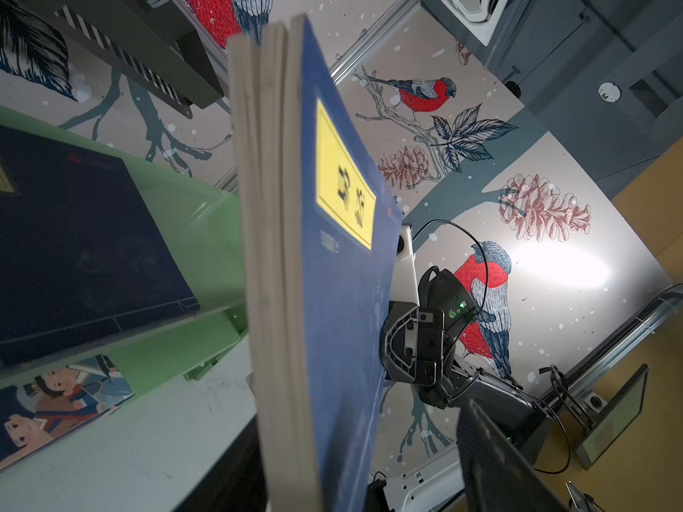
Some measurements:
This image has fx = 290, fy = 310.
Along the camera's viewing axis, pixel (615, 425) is 25.6 in out.
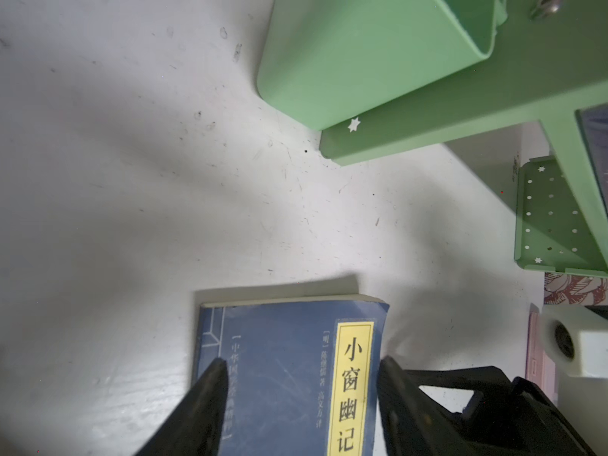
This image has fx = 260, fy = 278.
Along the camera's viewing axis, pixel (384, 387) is 3.3 in out.
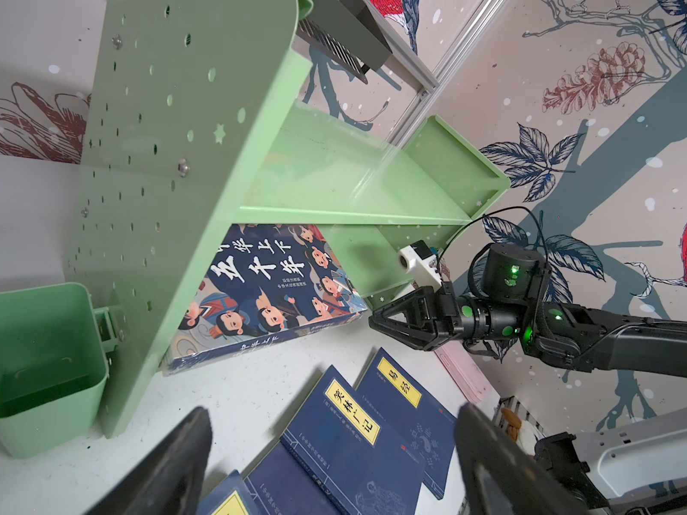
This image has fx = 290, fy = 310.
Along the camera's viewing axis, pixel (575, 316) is 15.9 in out.
